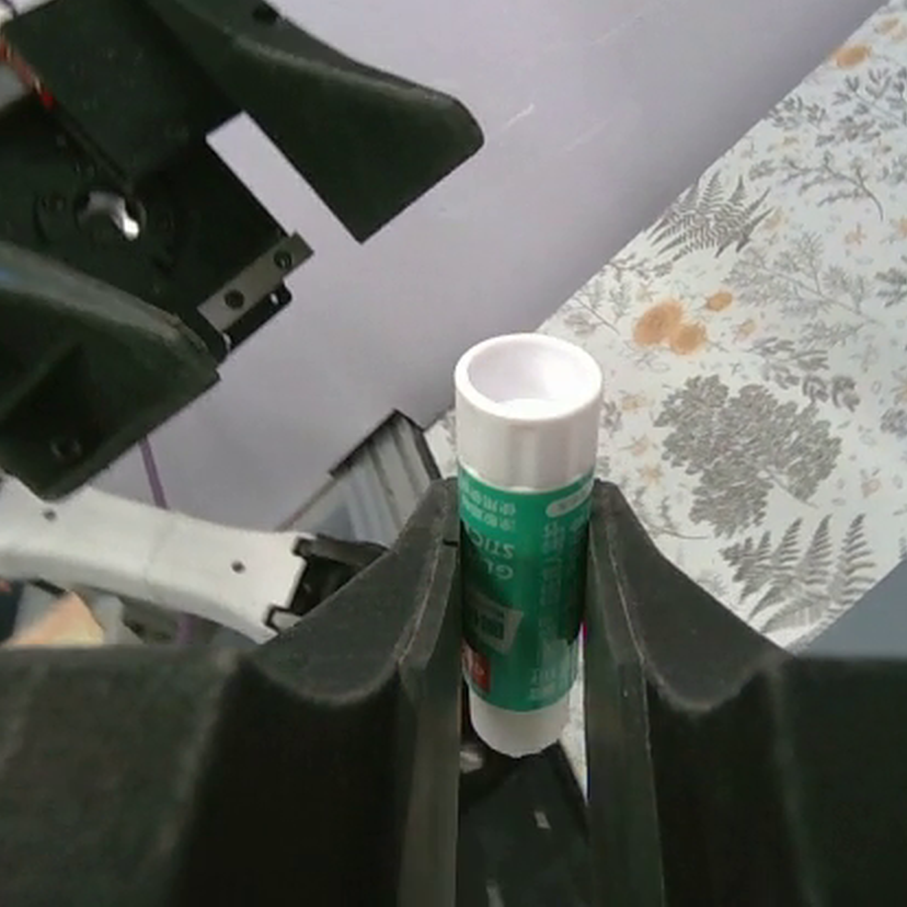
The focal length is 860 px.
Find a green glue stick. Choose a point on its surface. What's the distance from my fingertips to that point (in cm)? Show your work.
Where the fingertips would meet: pixel (531, 501), depth ~ 14.9 cm
Green glue stick: pixel (526, 386), depth ~ 11.3 cm
Ahead = object depth - fingertip depth = 11.3 - 14.9 = -3.6 cm
Right of the fingertips ~ 0.0 cm
Down from the fingertips ~ -2.0 cm
Distance = sqrt(ahead**2 + right**2 + down**2) = sqrt((-3.6)**2 + 0.0**2 + (-2.0)**2) = 4.1 cm
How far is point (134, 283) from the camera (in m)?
0.23
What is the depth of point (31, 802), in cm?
3.0
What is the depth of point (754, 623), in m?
0.49
